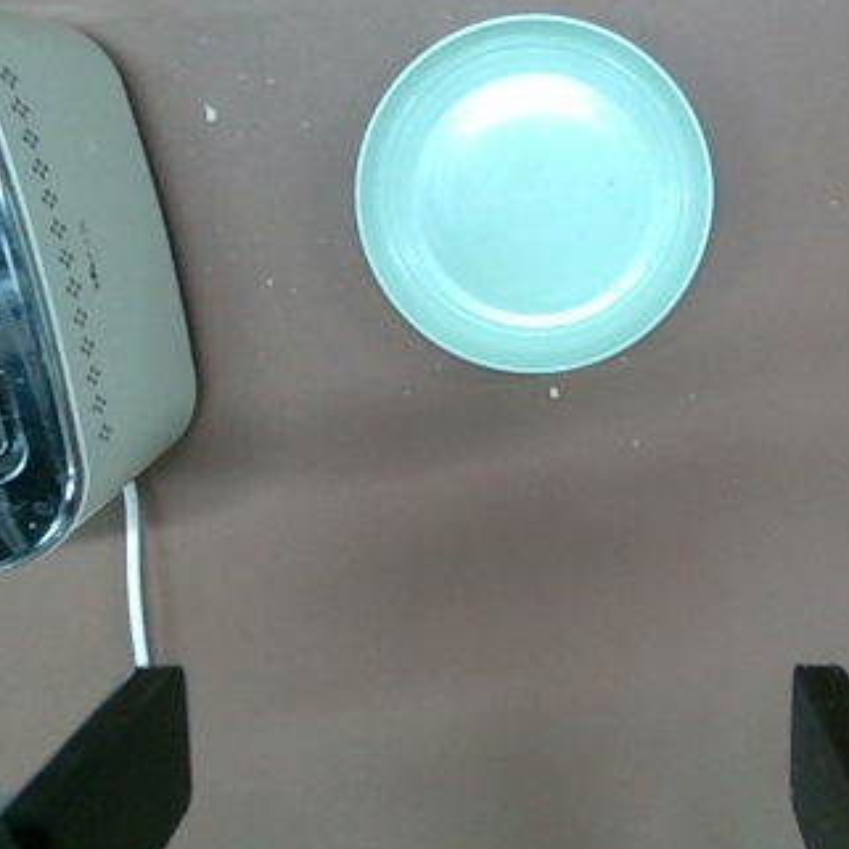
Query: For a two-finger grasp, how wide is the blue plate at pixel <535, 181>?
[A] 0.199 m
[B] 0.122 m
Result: A
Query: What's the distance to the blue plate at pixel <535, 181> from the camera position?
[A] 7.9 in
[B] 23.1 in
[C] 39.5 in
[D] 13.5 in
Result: B
